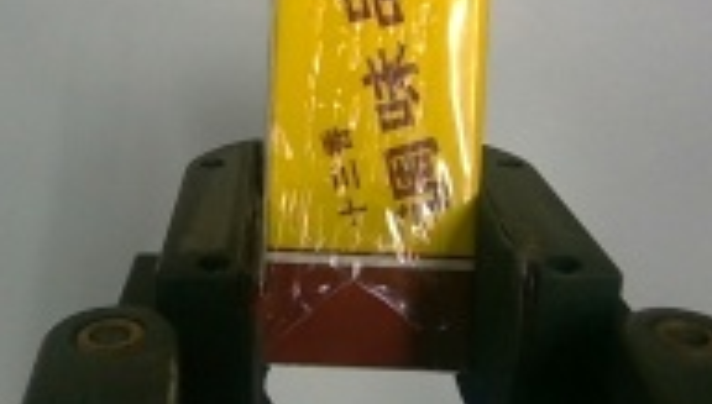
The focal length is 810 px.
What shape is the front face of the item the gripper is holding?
Rectangular
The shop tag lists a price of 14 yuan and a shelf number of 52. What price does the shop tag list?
14 yuan
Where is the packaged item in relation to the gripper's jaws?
It is held between the two dark jaws.
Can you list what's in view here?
A yellow and dark red box in shiny clear wrap and the dark jaws of a gripper, against a plain grey background.
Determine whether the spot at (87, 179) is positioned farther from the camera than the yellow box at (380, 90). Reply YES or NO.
YES
